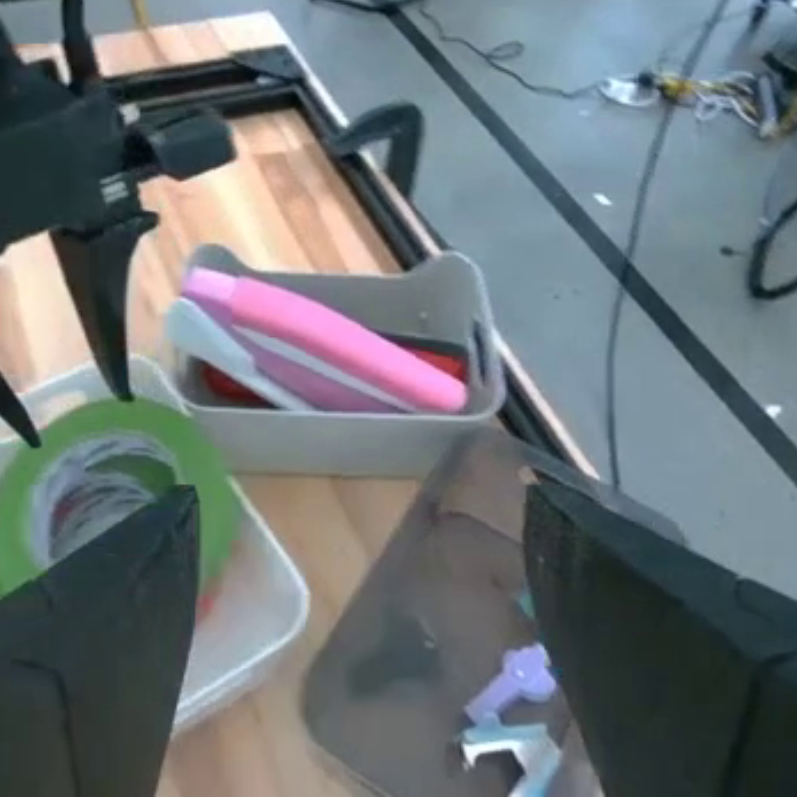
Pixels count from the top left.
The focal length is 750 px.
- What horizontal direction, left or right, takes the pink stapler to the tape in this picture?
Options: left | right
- left
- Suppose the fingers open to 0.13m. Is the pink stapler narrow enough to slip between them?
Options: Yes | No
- Yes
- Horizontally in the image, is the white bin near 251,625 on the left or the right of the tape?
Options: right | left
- right
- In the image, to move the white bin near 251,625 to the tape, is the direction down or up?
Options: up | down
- up
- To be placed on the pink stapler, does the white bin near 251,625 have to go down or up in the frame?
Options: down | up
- up
